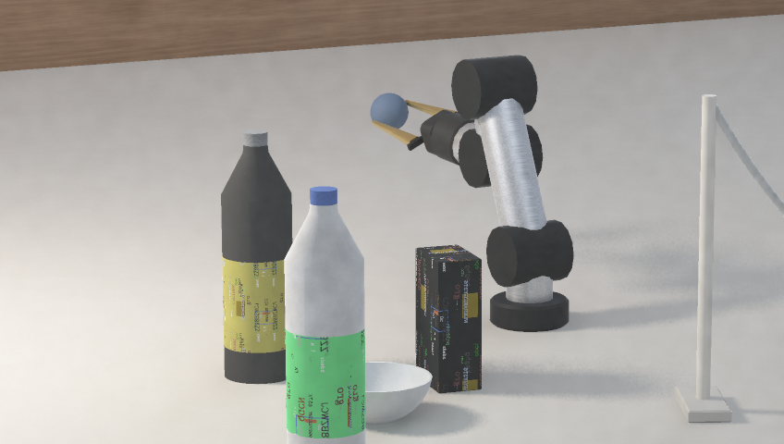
From the viewpoint of this photo, the bottle located at [255, 265] is 3.09 meters away.
In camera coordinates, the spot at pixel [253, 354] has a depth of 3.12 meters.
When the ball located at [389, 110] and the box located at [448, 317] are compared by distance to the camera, the closer is the box.
The distance from the camera to the spot at pixel [427, 354] is 3.11 meters.
Between the spot at pixel [127, 320] and the spot at pixel [289, 87], the greater distance from the camera belongs to the spot at pixel [289, 87].
Looking through the camera, the spot at pixel [643, 263] is about 3.77 meters away.
